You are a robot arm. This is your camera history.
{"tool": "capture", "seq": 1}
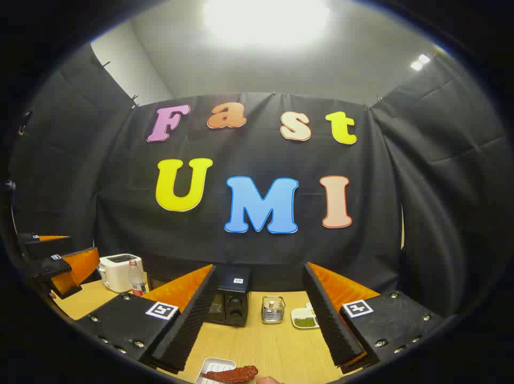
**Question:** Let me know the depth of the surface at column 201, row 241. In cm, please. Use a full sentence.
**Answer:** The camera's distance to the surface at column 201, row 241 comes out to 75.4 cm.

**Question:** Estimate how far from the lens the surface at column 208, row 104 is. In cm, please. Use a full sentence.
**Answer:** Relative to the camera, the surface at column 208, row 104 sits at a depth of 97.2 cm.

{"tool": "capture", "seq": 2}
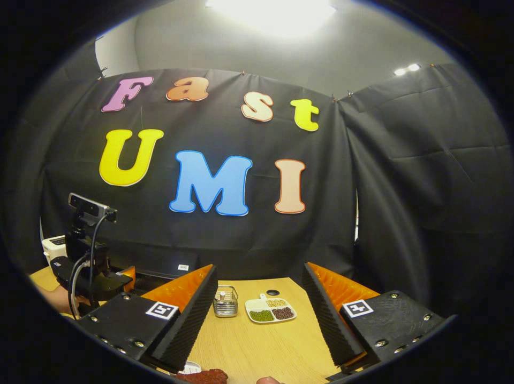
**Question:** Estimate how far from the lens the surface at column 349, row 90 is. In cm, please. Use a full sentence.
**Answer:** The picture puts the surface at column 349, row 90 at a depth of 96.3 cm.

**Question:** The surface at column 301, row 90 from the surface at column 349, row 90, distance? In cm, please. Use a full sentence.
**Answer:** The actual distance between the surface at column 301, row 90 and the surface at column 349, row 90 is close to 42.5 cm.

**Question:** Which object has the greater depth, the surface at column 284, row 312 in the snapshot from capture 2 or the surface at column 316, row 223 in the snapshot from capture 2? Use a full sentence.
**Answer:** Of the surface at column 284, row 312 in the snapshot from capture 2 and the surface at column 316, row 223 in the snapshot from capture 2, the one sitting further away is the surface at column 316, row 223 in the snapshot from capture 2.

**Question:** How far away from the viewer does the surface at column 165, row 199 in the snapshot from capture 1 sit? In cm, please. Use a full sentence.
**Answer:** The depth at the surface at column 165, row 199 in the snapshot from capture 1 is 80.4 cm.

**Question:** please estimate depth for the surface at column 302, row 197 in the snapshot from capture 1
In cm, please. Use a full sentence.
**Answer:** Measured from the camera, the surface at column 302, row 197 in the snapshot from capture 1 is 77.4 cm away.

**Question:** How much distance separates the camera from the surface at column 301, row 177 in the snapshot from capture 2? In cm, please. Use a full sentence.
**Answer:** The camera's distance to the surface at column 301, row 177 in the snapshot from capture 2 comes out to 80.7 cm.

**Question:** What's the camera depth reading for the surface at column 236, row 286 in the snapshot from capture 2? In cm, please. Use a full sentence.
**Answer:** The z-distance from the camera to the surface at column 236, row 286 in the snapshot from capture 2 is 60.4 cm.

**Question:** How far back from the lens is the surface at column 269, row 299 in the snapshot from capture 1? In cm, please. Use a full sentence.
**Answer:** The surface at column 269, row 299 in the snapshot from capture 1 is at a depth of 48.5 cm.

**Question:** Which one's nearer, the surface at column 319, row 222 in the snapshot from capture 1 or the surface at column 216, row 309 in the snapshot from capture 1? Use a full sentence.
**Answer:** Looking at the surface at column 319, row 222 in the snapshot from capture 1 and the surface at column 216, row 309 in the snapshot from capture 1, the camera sits closer to the surface at column 216, row 309 in the snapshot from capture 1.

